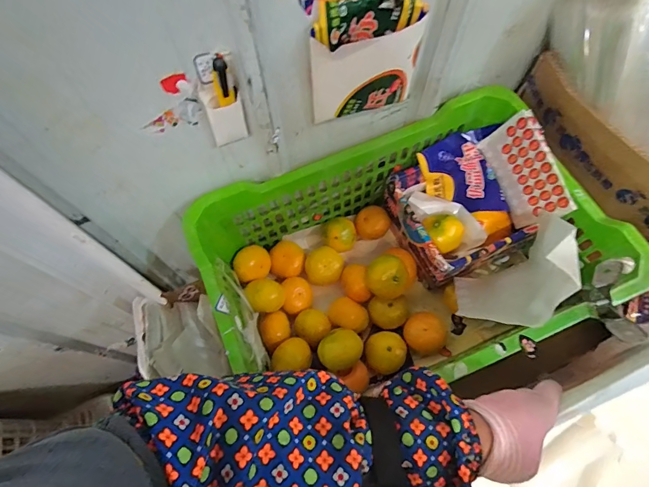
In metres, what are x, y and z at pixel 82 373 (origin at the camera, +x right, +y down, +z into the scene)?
(-0.492, 0.265, 0.747)

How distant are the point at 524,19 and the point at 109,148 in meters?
0.485

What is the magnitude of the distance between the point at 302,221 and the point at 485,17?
1.169ft

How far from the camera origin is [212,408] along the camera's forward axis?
9.41 inches

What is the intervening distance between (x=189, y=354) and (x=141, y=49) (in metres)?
0.367

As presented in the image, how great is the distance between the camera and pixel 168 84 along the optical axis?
0.316 metres

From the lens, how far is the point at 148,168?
392 mm

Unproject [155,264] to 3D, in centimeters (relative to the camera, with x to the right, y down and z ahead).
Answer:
(-25.7, 3.2, 56.0)

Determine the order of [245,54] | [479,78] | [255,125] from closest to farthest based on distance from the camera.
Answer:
[245,54]
[255,125]
[479,78]

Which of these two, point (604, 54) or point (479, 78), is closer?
point (604, 54)

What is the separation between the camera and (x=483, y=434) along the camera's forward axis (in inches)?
11.83

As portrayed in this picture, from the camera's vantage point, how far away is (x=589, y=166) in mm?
478

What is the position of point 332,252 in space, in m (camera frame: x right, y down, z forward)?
(0.013, 0.014, 0.584)

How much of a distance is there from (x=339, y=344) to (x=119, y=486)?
0.335 m

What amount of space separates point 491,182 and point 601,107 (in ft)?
0.508

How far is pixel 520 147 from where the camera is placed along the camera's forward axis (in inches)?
19.20

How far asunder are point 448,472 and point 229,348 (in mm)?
245

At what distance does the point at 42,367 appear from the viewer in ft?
2.148

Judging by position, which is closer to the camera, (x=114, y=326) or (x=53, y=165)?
(x=53, y=165)

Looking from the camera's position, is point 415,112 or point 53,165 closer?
point 53,165

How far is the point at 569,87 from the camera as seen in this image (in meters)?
0.460

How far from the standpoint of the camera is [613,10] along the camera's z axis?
0.376 metres

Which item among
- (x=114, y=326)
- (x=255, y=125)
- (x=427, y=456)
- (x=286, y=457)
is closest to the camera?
(x=286, y=457)
